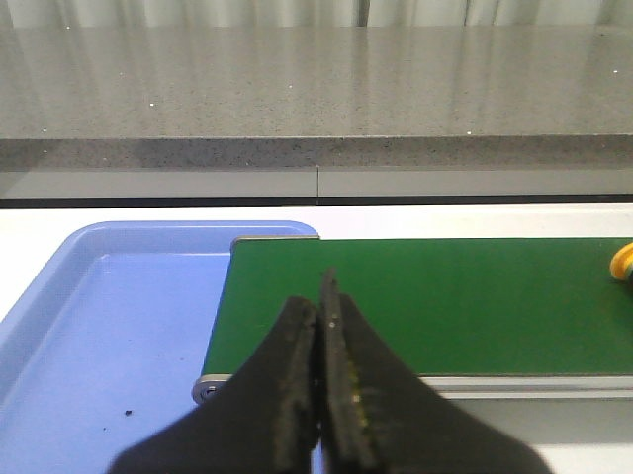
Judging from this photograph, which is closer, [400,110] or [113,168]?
[113,168]

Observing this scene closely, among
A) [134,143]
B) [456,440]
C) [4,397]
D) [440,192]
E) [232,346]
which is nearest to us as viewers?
[456,440]

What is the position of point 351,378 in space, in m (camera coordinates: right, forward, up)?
(0.005, 0.078, -0.026)

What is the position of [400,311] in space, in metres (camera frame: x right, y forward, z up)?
(0.061, 0.358, -0.071)

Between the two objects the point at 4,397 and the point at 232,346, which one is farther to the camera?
the point at 4,397

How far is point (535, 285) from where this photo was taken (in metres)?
0.38

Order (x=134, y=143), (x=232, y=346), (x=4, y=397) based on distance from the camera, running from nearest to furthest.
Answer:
(x=232, y=346) → (x=4, y=397) → (x=134, y=143)

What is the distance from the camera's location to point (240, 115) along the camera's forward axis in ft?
2.06

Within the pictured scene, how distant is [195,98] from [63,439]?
466 mm

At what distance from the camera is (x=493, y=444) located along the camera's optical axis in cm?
6.3

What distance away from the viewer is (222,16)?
1.10m

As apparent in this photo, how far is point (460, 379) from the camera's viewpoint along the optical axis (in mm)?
310

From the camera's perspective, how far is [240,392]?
0.07m

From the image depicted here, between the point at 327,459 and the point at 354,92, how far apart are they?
659mm

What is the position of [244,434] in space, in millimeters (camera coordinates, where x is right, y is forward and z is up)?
(-10, 64, -29)

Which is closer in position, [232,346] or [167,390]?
[232,346]

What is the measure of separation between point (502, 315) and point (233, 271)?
211 millimetres

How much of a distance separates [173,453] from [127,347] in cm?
39.3

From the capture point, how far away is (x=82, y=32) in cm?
103.4

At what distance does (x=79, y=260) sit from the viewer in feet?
1.63

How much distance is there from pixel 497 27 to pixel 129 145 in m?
0.84

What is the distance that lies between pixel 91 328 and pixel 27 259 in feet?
0.49

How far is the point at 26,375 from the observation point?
0.39 m
